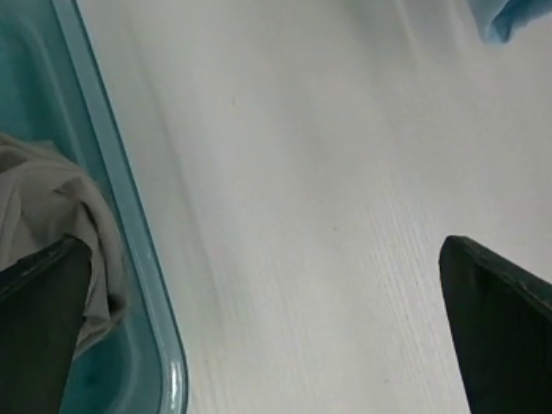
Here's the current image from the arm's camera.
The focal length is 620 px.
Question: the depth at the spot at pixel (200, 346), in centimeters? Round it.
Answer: 43 centimeters

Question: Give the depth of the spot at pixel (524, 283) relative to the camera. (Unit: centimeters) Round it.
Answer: 11 centimeters

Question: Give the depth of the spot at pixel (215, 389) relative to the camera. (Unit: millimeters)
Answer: 427 millimeters

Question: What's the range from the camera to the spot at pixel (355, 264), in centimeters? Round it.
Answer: 46 centimeters

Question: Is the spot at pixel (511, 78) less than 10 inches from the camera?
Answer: no

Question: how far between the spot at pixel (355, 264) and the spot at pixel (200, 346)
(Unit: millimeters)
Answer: 125 millimeters

